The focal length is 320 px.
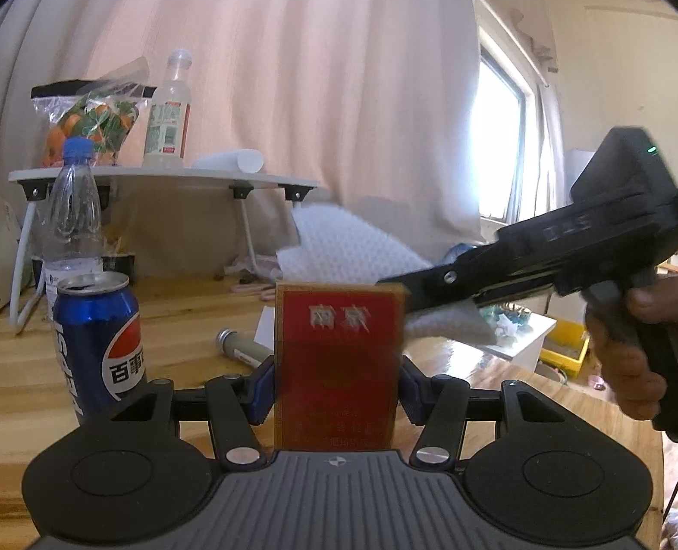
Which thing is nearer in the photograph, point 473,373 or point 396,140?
point 473,373

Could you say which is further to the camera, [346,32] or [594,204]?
[346,32]

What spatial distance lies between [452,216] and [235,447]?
1080 mm

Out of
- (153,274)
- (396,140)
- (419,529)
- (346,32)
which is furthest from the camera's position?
(396,140)

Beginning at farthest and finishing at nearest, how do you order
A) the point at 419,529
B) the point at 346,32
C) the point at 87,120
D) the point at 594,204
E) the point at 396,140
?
the point at 396,140 > the point at 346,32 > the point at 87,120 > the point at 594,204 > the point at 419,529

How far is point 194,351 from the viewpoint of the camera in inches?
12.94

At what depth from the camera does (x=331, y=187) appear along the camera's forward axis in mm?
811

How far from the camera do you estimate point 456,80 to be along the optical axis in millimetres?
1017

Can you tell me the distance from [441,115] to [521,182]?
4.883 feet

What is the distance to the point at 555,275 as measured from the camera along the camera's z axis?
0.404 feet

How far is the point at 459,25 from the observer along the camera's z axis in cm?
97.8

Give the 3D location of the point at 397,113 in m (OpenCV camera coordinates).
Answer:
(0.180, -0.495, 0.886)

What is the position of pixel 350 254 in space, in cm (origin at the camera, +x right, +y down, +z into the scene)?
(0.6, -1.0, 15.9)

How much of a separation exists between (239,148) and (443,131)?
2.335 ft

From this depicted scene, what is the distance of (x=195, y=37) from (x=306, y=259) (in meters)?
0.679

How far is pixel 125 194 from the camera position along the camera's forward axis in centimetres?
51.2

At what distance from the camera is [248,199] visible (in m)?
0.687

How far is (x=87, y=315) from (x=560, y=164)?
2.763 metres

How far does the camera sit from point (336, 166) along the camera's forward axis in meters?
0.802

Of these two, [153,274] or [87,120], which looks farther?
[153,274]

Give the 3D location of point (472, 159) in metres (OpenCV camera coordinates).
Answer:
(0.512, -0.447, 1.105)

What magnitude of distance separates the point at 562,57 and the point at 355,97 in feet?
8.481

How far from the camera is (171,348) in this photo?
1.067 ft
